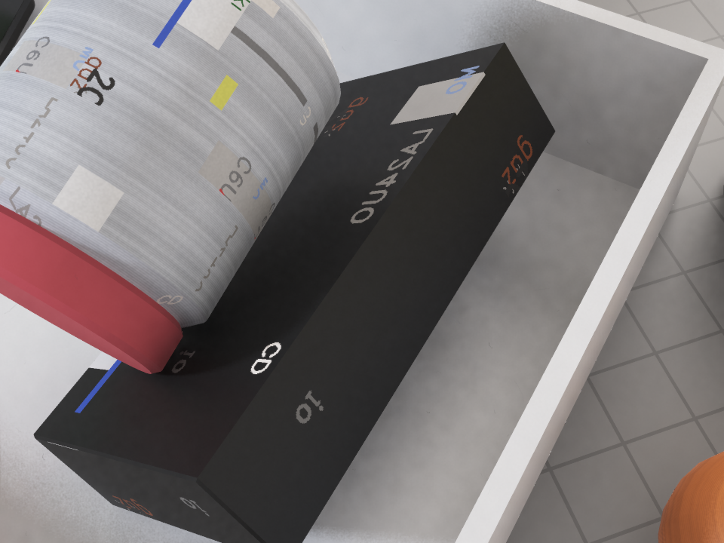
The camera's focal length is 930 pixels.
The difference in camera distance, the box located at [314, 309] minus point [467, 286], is -10 cm.
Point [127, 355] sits 24 cm from the camera.
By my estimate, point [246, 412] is 23 cm from the camera.
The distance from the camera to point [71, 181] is 22 cm.
